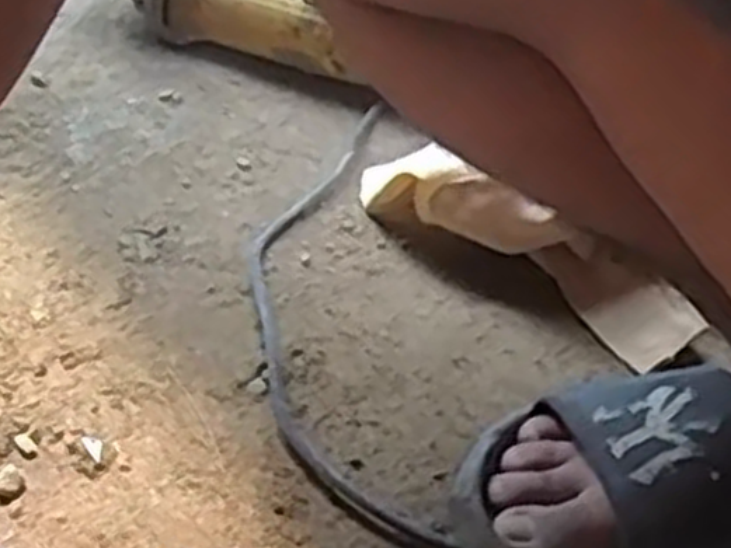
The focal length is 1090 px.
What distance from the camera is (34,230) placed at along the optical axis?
68.2 cm

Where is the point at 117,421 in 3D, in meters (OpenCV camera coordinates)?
(-0.137, 0.082, 0.589)

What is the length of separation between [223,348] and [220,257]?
0.079 m

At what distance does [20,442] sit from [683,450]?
1.084 ft

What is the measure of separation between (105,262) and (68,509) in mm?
185

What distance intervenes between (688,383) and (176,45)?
46.7 centimetres

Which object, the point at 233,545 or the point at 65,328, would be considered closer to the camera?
the point at 233,545

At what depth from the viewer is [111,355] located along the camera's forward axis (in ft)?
2.042

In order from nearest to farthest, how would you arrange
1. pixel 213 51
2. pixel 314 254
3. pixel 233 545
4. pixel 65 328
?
pixel 233 545 → pixel 65 328 → pixel 314 254 → pixel 213 51

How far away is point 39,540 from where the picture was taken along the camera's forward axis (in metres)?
0.526

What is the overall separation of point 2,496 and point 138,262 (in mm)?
192

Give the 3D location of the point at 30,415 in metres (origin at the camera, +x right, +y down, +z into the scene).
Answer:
(-0.184, 0.078, 0.576)

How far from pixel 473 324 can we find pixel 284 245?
0.129 m

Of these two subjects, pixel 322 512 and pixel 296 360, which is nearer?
pixel 322 512

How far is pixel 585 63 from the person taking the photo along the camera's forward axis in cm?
37.8

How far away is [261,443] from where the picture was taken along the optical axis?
594 millimetres

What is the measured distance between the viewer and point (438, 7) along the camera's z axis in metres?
0.395

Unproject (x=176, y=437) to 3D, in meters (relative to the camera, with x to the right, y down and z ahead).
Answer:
(-0.103, 0.090, 0.587)

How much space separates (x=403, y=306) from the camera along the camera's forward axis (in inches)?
27.20

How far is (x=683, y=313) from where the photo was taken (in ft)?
2.246

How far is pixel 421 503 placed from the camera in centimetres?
59.0

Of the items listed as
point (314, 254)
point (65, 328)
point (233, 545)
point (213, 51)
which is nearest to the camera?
point (233, 545)
